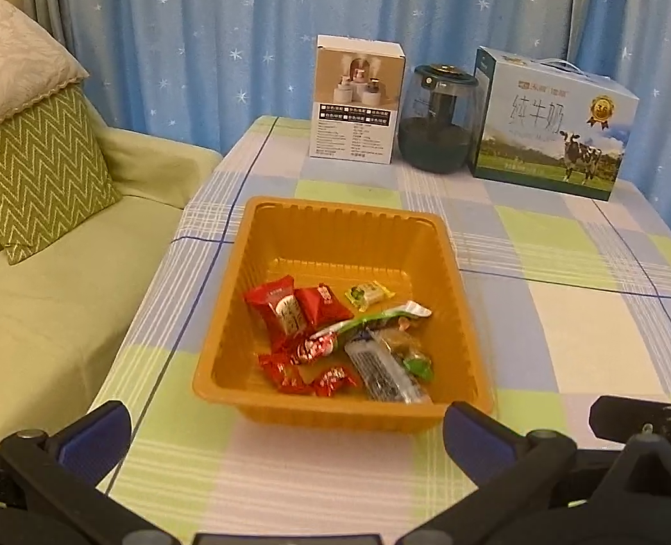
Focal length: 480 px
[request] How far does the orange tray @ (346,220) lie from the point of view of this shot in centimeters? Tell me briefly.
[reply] It's 52.0 centimetres away.
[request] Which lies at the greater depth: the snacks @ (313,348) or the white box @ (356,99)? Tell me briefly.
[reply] The white box is deeper.
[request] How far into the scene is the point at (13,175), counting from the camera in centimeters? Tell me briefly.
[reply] Maybe 93.5 centimetres.
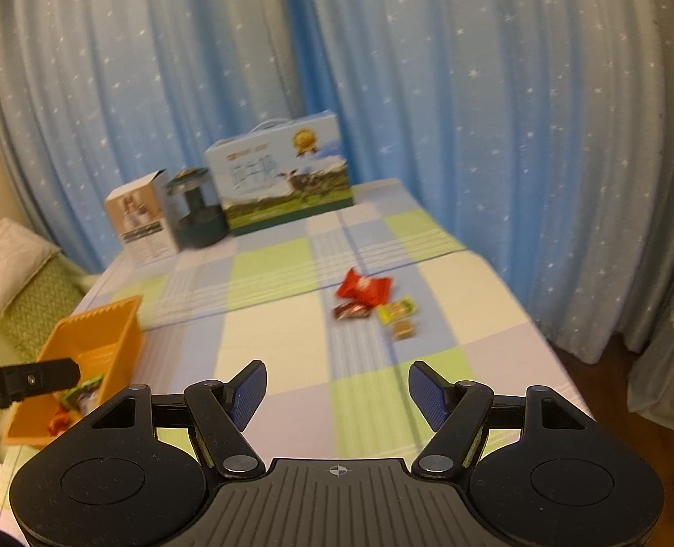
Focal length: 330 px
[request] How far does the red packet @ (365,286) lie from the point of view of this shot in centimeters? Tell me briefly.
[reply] It's 43.9 centimetres away.
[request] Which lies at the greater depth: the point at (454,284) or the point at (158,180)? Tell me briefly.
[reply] The point at (158,180) is deeper.
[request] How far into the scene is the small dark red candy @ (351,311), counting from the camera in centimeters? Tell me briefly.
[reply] Maybe 42.5 centimetres.
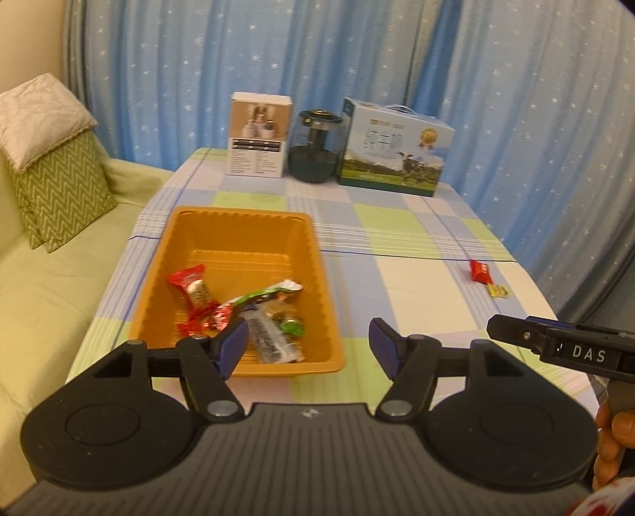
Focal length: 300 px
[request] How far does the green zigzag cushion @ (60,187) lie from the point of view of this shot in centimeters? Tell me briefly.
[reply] It's 77.1 centimetres away.
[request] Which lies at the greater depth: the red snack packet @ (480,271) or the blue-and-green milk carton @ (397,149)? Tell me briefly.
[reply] The blue-and-green milk carton is deeper.
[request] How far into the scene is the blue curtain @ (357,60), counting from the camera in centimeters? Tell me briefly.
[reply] Maybe 81.0 centimetres.
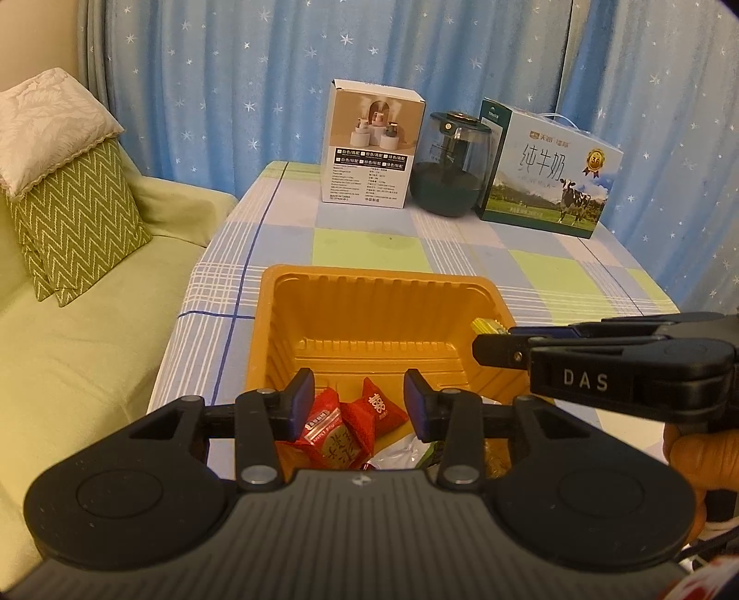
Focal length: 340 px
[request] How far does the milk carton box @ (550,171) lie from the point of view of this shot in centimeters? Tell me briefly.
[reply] It's 51.4 centimetres away.
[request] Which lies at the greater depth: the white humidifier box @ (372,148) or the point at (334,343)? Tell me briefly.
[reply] The white humidifier box @ (372,148) is deeper.
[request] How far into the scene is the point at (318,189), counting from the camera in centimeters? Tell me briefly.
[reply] Maybe 56.6 centimetres.
